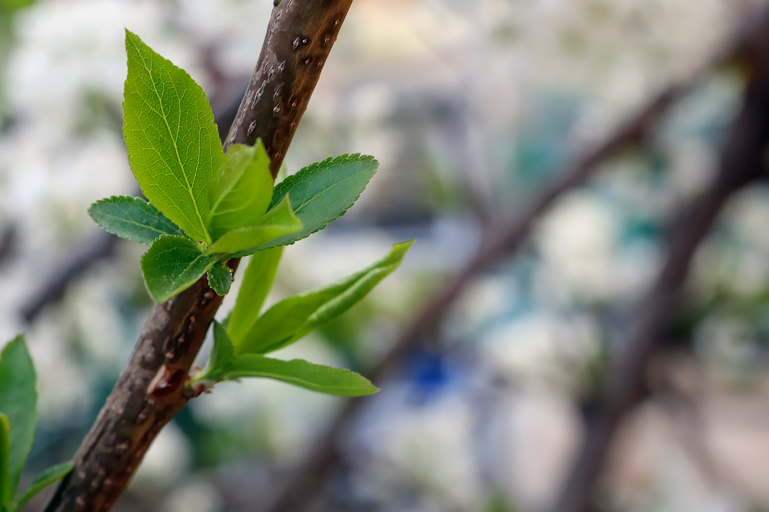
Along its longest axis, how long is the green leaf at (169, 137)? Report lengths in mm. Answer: about 36 mm
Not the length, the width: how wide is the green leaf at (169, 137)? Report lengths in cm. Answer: about 1.5 cm
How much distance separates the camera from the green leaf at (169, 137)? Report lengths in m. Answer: about 0.206 m
